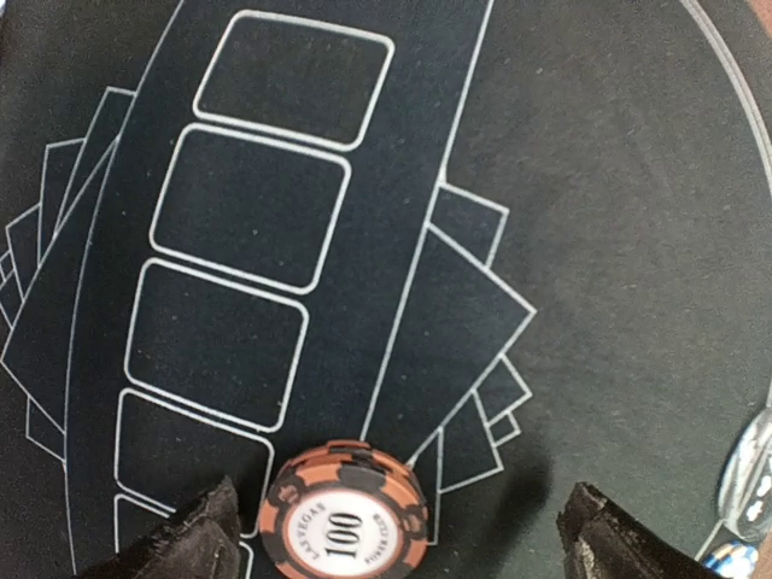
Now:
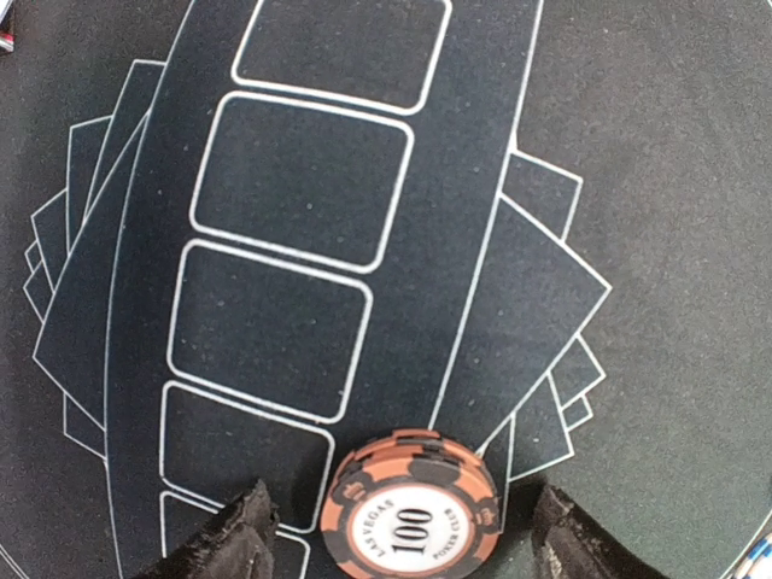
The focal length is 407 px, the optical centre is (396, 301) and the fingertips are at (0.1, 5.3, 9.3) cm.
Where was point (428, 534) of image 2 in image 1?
[359, 539]
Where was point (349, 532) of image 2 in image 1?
[285, 534]
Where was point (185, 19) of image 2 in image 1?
[154, 54]
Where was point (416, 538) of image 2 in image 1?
[348, 542]
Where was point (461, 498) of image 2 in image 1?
[388, 504]
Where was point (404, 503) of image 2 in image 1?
[334, 507]
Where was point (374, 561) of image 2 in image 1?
[309, 564]
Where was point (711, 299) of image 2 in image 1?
[638, 322]
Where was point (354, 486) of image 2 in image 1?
[287, 489]
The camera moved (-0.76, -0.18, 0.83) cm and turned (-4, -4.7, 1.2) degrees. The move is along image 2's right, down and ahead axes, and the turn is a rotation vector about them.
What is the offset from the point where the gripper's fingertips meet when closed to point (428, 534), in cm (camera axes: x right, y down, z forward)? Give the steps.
In image 1: (359, 539)
Lens distortion: large, but it has little effect on this depth
Corrected for the turn = (359, 539) rotated by (4, 4.7, -1.2) degrees = (398, 502)
Parallax in y = 502 − 534 = -32 px
Pixels from centre = 502 − 301 = 201 px
Depth = (focal length × move down − pixels from centre × move ahead) ÷ parallax = (407 × (-0.18) − 201 × 0.83) ÷ (-32) = (-73.26 − 166.83) ÷ (-32) = -240.09 ÷ (-32) = 7.5 cm
Right of the camera ≈ 0.7 cm
Down from the camera ≈ 4.8 cm
From the fingertips = (right, down, depth) − fingertips = (0.7, 4.8, 7.5) − (0.1, 5.3, 9.3) = (0.6, -0.5, -1.8) cm
Would the fingertips close on that exact spot? maybe
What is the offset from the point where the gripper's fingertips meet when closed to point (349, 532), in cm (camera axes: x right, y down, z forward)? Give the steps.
In image 1: (285, 534)
Lens distortion: too large to triangulate
Estimated depth ≈ 8.0 cm
Right of the camera ≈ -1.1 cm
Down from the camera ≈ 5.1 cm
From the fingertips = (right, down, depth) − fingertips = (-1.1, 5.1, 8.0) − (0.1, 5.3, 9.3) = (-1.2, -0.2, -1.3) cm
Would the fingertips close on that exact spot? yes
